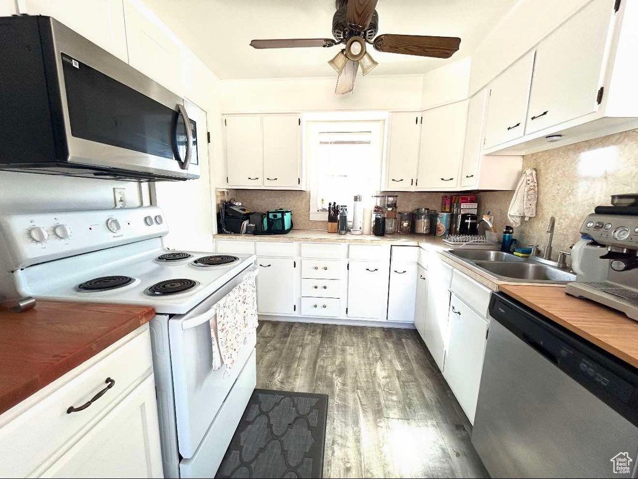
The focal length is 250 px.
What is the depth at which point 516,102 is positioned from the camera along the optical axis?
5.04ft

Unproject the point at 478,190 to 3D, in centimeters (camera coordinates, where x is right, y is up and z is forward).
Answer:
(143, 44, 228)

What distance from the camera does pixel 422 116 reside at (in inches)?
94.3

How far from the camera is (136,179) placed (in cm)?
137

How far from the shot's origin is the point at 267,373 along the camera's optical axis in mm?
1833

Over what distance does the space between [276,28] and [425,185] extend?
175 centimetres

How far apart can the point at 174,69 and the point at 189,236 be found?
120 cm

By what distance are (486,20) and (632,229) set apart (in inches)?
61.4

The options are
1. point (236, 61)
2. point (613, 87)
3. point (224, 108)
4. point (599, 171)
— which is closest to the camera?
point (613, 87)

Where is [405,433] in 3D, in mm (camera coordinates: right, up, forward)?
(467, -1054, 1378)

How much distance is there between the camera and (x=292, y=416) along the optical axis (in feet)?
4.87

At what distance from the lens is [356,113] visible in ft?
8.30

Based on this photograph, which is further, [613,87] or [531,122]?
[531,122]

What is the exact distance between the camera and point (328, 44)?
1484 millimetres

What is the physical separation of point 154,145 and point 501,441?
6.27ft

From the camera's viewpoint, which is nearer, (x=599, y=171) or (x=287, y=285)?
(x=599, y=171)

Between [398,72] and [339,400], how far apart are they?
2681 mm

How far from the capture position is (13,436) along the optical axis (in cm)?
47

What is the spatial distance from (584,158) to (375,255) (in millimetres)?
1468

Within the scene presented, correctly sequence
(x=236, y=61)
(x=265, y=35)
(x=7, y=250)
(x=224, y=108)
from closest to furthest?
(x=7, y=250) < (x=265, y=35) < (x=236, y=61) < (x=224, y=108)

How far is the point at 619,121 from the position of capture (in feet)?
3.58

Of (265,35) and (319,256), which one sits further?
(319,256)

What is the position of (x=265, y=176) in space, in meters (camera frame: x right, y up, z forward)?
(-0.56, 0.65, 2.64)
